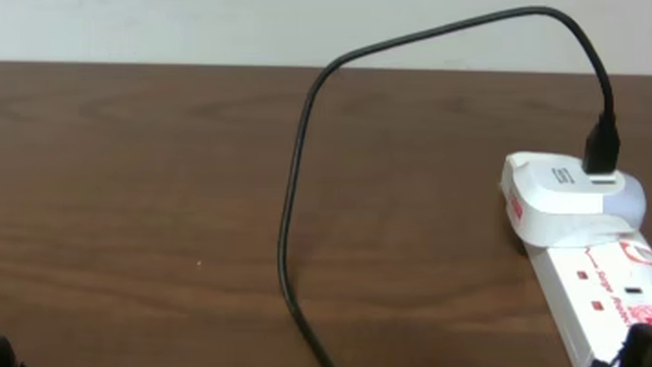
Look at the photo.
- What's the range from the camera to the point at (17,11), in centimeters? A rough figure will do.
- 59 centimeters
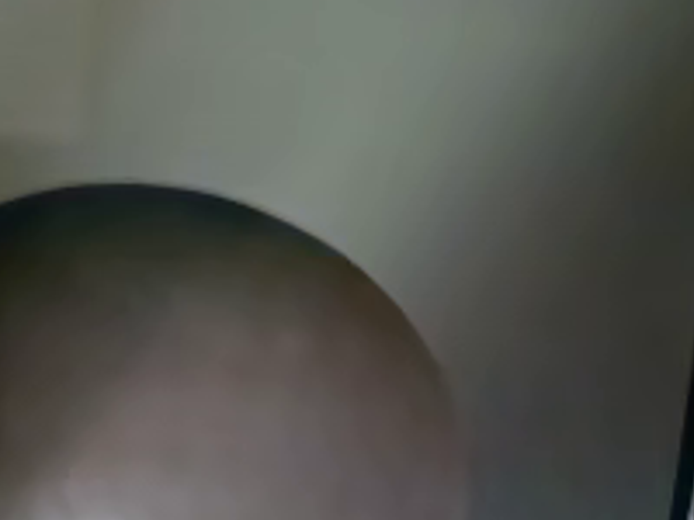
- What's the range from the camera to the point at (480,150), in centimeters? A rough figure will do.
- 7 centimeters
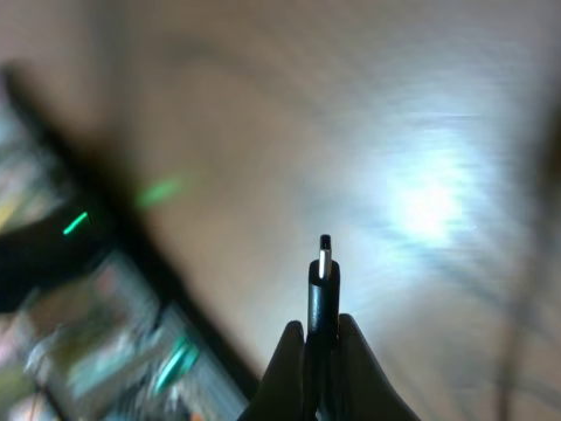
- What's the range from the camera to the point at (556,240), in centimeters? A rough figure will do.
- 11 centimeters
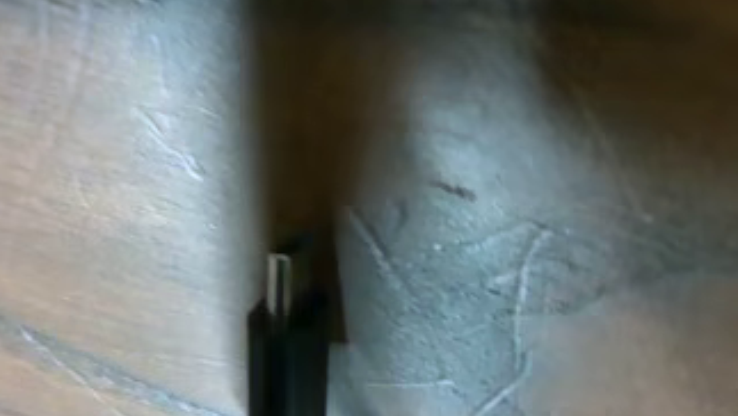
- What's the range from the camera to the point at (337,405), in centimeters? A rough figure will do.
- 10 centimeters
